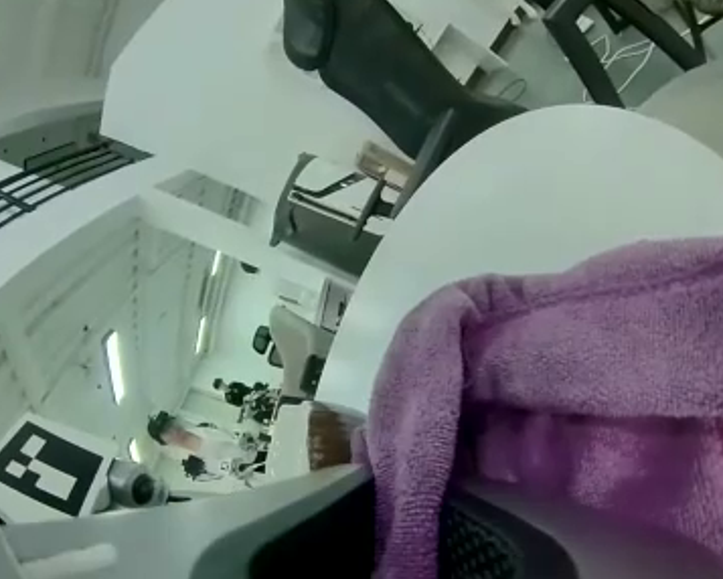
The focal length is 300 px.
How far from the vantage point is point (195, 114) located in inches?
105.92

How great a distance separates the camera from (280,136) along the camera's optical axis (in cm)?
282.8

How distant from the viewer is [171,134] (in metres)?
2.804

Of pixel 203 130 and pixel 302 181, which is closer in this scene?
pixel 302 181

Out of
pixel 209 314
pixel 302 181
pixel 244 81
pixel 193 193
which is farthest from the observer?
pixel 209 314

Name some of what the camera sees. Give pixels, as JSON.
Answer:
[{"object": "cloth", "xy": [638, 355]}]

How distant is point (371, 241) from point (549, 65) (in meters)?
1.620

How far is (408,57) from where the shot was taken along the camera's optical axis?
0.649m

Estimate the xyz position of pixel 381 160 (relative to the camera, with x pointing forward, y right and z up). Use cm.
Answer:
(255.4, 16.0, 110.7)

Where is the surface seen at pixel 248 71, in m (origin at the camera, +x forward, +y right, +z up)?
(2.469, -1.060, 1.985)

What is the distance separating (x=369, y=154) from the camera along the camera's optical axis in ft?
8.140

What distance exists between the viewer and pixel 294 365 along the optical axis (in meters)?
1.193

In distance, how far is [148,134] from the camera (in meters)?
2.795

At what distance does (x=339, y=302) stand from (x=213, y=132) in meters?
2.123

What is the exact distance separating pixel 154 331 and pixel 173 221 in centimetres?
212.4

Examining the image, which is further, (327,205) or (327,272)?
(327,272)

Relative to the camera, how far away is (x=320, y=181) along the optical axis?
6.725 ft

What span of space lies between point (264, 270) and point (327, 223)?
3.022 feet
